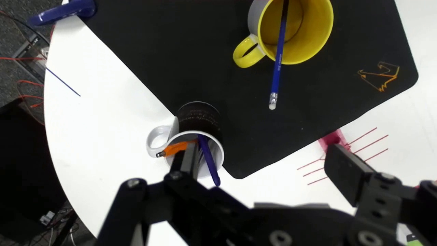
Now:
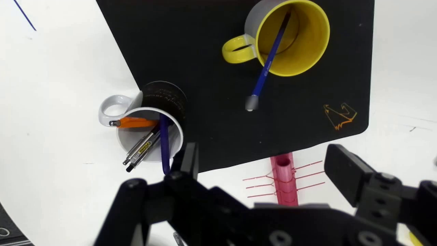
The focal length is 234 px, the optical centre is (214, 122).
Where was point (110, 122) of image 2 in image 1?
[157, 154]
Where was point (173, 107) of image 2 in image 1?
[206, 124]
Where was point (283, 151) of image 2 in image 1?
[329, 130]
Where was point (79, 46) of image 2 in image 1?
[115, 96]
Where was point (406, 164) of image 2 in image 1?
out of view
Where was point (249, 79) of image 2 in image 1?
[270, 73]
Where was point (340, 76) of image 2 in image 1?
[365, 36]
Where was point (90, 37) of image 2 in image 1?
[121, 86]
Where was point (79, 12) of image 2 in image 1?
[106, 69]
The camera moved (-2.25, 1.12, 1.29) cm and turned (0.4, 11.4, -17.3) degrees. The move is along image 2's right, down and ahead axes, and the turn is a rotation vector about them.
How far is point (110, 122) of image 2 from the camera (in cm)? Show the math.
Same point in image 1: (157, 154)
Lens distortion: small
Without the rotation = (157, 154) rotated by (-0.4, -11.4, 17.3) degrees = (97, 131)
Shift in x = 97 − 110 = -13 px
Pixels from centre = 97 − 214 = -117 px
Depth = (focal length × move right − pixels from centre × move ahead) / shift = (234 × (-2.25) − (-117) × 1.29) / (-13) = (-526.5 − (-150.93)) / (-13) = -375.57 / (-13) = 28.9 cm
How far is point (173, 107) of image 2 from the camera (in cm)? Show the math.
Same point in image 1: (206, 124)
Lens distortion: small
Without the rotation = (206, 124) rotated by (-0.4, -11.4, 17.3) degrees = (159, 116)
Shift in x = 159 − 173 = -14 px
Pixels from centre = 159 − 214 = -55 px
Depth = (focal length × move right − pixels from centre × move ahead) / shift = (234 × (-2.25) − (-55) × 1.29) / (-14) = (-526.5 − (-70.95)) / (-14) = -455.55 / (-14) = 32.5 cm
